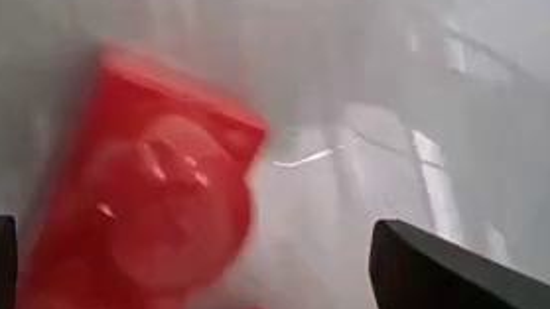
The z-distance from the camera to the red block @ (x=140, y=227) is 9.6 cm.
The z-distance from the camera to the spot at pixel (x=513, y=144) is 15.4 cm.
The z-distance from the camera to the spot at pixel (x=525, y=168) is 15.8 cm.
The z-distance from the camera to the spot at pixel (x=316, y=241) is 15.0 cm.
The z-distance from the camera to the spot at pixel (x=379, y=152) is 14.6 cm.
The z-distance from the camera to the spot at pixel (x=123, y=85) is 10.9 cm.
